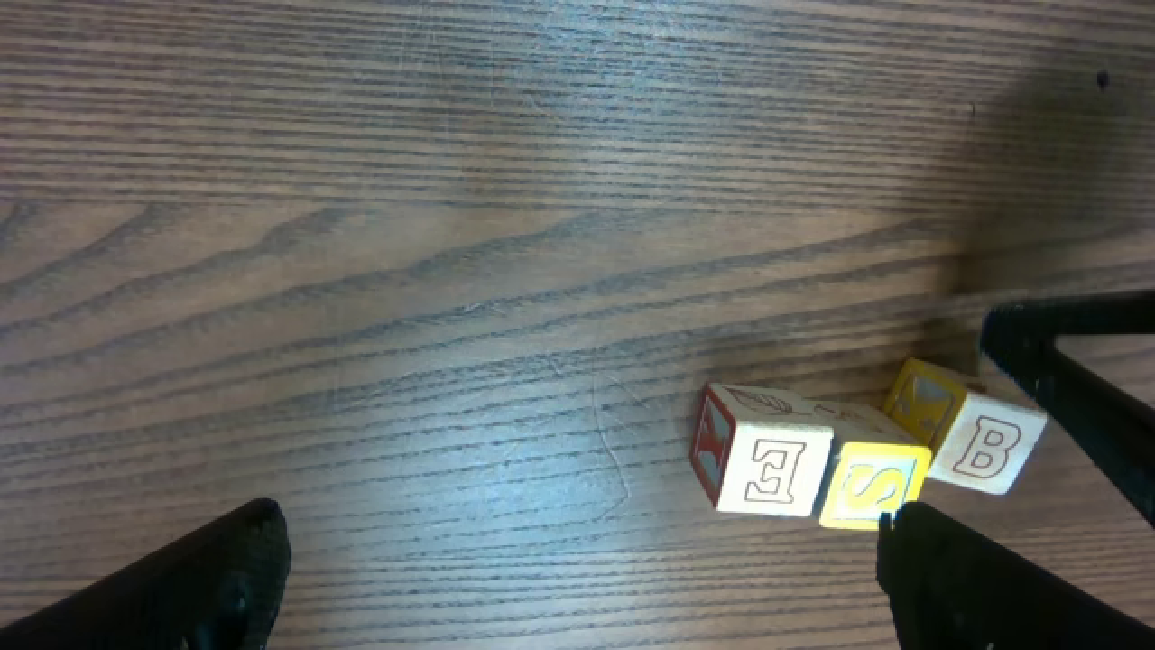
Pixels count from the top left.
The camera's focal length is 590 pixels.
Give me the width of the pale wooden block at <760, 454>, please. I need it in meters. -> 0.040 m
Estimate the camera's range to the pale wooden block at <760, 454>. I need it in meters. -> 0.169 m
